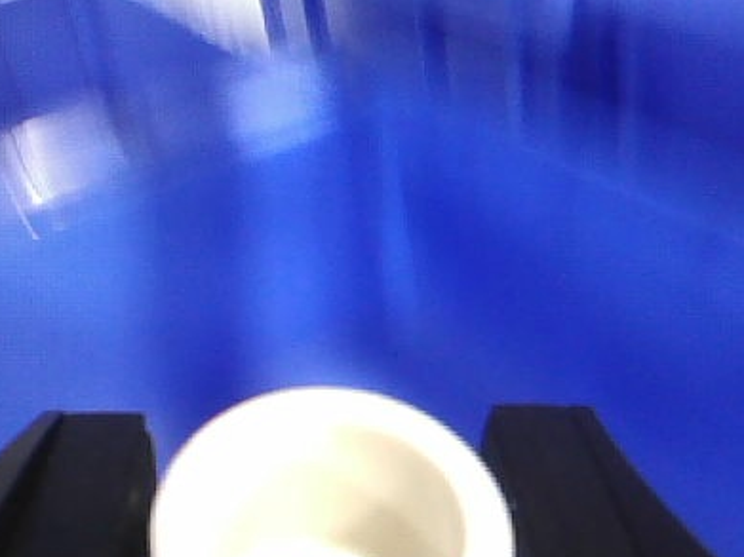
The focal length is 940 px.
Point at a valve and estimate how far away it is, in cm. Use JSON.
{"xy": [332, 538], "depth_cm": 10.3}
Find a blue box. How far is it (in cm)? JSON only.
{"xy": [284, 244], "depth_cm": 48.0}
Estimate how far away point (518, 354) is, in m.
0.446
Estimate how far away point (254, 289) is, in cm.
48.0
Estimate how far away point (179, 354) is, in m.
0.469
